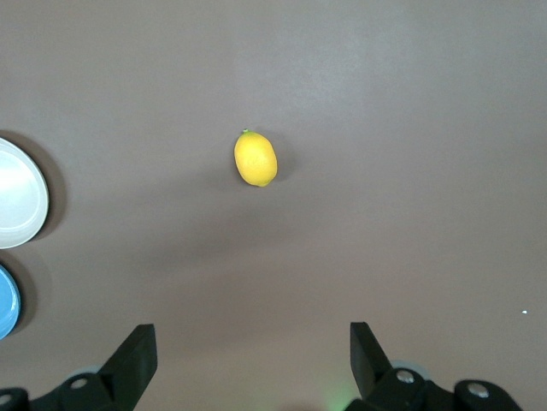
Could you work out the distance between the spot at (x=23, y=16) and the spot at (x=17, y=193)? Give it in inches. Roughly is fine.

They're about 11 in apart.

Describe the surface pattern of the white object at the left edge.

Plain, with no visible pattern

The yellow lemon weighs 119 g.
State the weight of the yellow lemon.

The yellow lemon weighs 119 g.

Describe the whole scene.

A yellow lemon sits on a plain grey-brown surface. A white round object and a blue round object are partly visible at the left edge, and two black gripper parts reach in from the bottom.

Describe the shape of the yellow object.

Oval, like a lemon

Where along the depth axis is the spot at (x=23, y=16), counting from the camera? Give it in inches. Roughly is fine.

Depth: 20 in.

